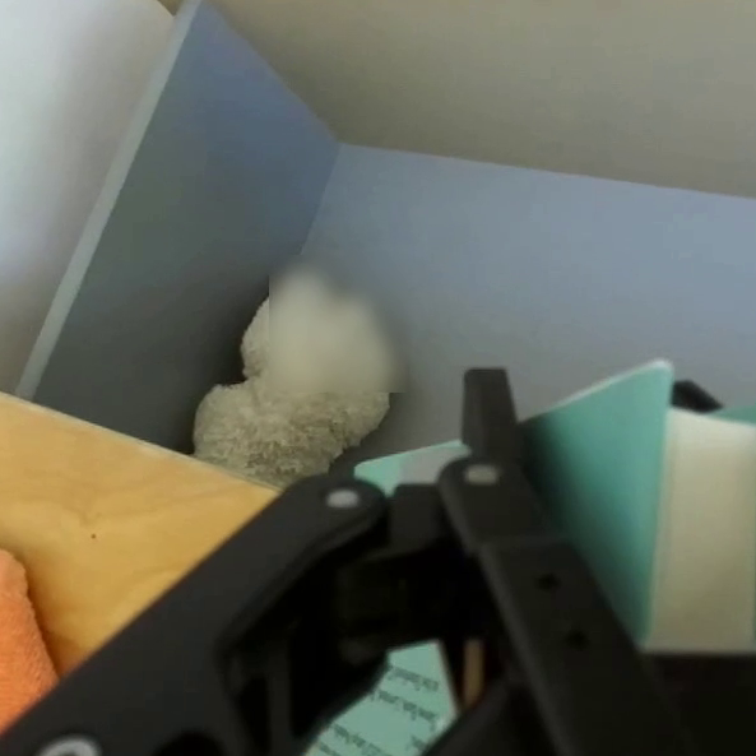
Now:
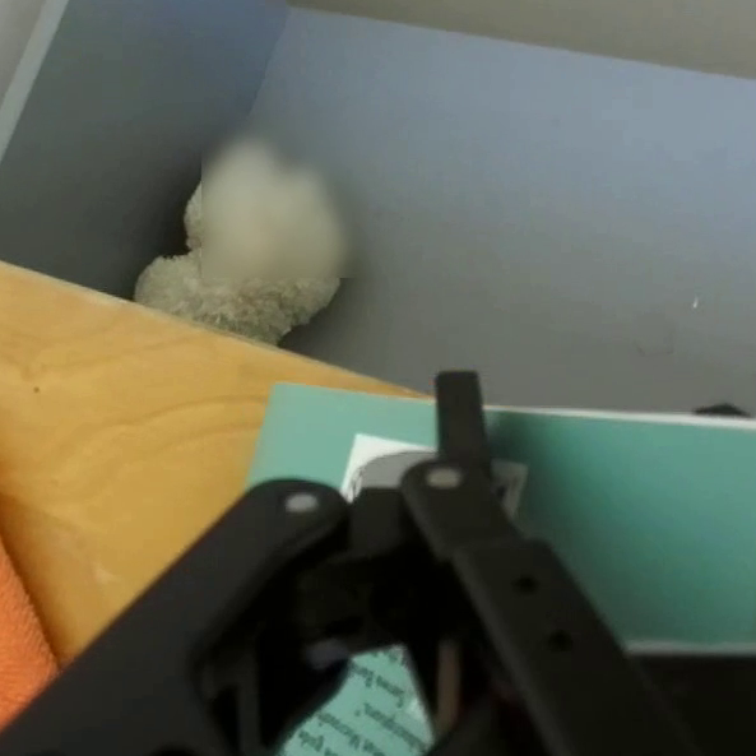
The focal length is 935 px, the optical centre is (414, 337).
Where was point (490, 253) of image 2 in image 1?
[533, 373]
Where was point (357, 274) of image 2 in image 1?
[406, 396]
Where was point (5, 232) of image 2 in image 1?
[75, 371]
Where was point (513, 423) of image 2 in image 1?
moved
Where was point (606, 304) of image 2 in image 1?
hidden
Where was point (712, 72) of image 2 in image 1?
[743, 194]
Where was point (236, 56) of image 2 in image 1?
[290, 193]
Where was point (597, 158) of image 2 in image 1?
[635, 280]
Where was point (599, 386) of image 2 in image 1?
hidden
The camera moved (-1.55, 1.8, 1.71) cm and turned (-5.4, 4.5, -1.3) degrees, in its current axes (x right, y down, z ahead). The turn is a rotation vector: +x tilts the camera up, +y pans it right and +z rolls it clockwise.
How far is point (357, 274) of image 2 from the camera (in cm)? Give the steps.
Same point in image 1: (406, 396)
Lens distortion: small
Corrected for the turn = (406, 396) rotated by (5.4, -4.5, 1.3) degrees = (332, 307)
Parallax in y = 307 - 274 = 33 px
Pixels from centre = 307 - 337 = -30 px
Depth = (focal length * move down - pixels from centre * move ahead) / parallax = (935 * 1.8 - (-30) * 1.71) / 33 = (1683 - (-51.3)) / 33 = 1734.3 / 33 = 52.6 cm
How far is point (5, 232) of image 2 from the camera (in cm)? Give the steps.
Same point in image 1: (75, 371)
Lens distortion: small
Corrected for the turn = (75, 371) rotated by (5.4, -4.5, 1.3) degrees = (-11, 274)
Parallax in y = 274 - 232 = 42 px
Pixels from centre = 274 - 337 = -63 px
Depth = (focal length * move down - pixels from centre * move ahead) / parallax = (935 * 1.8 - (-63) * 1.71) / 42 = (1683 - (-107.73)) / 42 = 1790.73 / 42 = 42.6 cm
